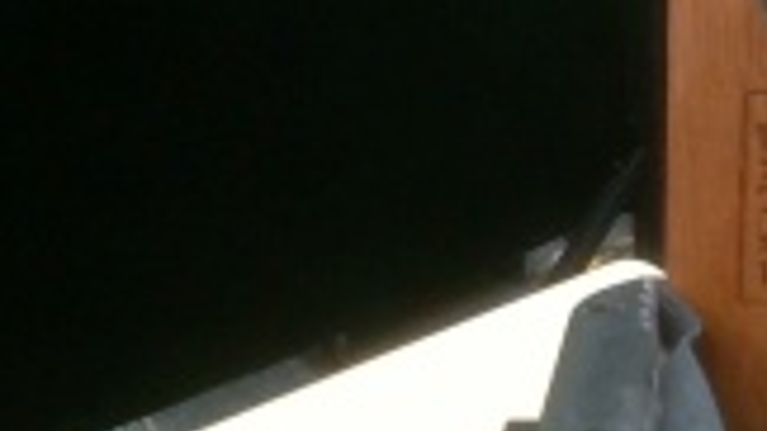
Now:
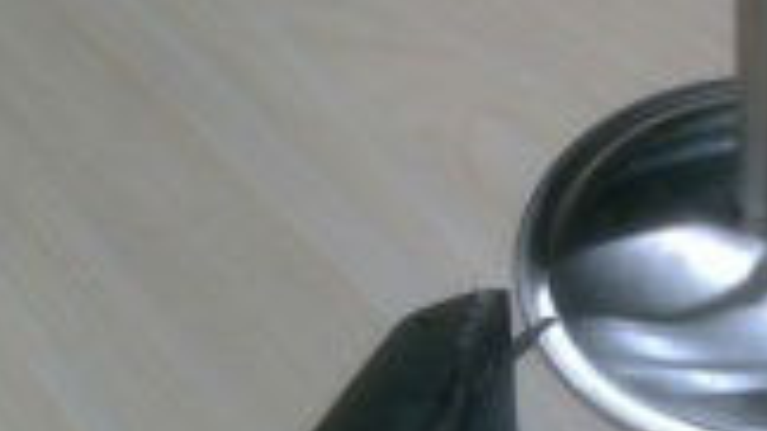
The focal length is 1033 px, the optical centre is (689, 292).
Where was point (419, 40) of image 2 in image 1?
out of view
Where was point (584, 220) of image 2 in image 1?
out of view
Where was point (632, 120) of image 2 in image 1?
out of view
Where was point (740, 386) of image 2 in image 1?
out of view
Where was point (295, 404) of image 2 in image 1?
out of view
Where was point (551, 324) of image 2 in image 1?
out of view
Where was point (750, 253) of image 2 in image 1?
out of view
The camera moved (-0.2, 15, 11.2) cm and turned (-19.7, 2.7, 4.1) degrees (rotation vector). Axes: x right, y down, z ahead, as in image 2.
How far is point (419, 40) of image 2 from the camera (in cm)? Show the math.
In image 1: out of view, so can't triangulate
Estimated depth ≈ 36.6 cm
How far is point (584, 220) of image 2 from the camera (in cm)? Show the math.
In image 1: out of view, so can't triangulate
Estimated depth ≈ 30.5 cm
